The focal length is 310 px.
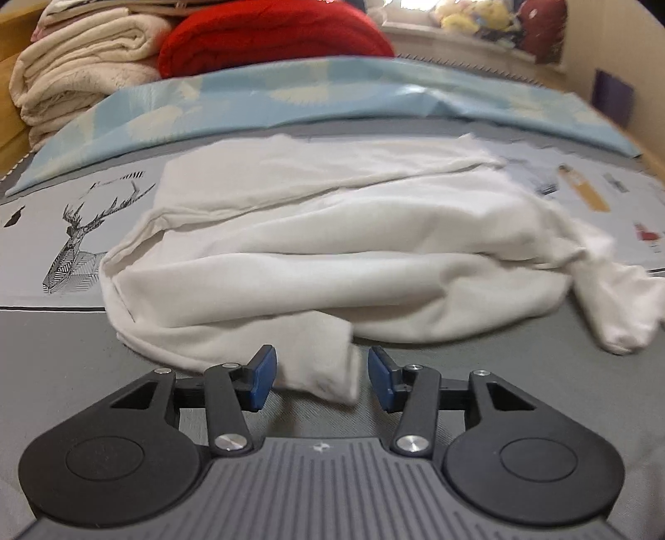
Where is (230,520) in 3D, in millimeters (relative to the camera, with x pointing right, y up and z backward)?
(-16, -41, -39)

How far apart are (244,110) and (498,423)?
645mm

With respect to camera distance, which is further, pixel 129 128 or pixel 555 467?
pixel 129 128

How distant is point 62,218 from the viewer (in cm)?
37.0

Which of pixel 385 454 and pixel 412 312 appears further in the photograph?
pixel 412 312

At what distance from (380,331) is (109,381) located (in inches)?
8.82

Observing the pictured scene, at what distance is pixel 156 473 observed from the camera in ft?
0.150

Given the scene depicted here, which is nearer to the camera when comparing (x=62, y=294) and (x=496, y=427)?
(x=496, y=427)

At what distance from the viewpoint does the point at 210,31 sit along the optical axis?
48.9cm

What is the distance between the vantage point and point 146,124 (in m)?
0.526

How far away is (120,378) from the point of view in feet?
0.689

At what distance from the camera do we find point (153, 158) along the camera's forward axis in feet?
1.564

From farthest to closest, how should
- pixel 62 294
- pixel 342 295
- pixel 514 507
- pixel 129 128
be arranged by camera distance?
1. pixel 129 128
2. pixel 62 294
3. pixel 342 295
4. pixel 514 507

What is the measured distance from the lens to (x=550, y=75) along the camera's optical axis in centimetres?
87.4

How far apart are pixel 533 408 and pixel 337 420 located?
4.62 inches

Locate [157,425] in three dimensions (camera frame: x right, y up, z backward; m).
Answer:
(-0.040, -0.035, -0.060)

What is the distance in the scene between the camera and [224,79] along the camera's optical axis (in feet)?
1.842

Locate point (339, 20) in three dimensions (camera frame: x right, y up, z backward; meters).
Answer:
(0.035, 0.597, -0.528)

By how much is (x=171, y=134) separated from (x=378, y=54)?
50.1cm

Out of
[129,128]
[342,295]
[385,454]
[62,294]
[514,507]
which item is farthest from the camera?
[129,128]

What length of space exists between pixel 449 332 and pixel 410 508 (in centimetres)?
15.6

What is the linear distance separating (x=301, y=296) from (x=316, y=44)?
641mm

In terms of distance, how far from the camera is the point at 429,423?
0.068m
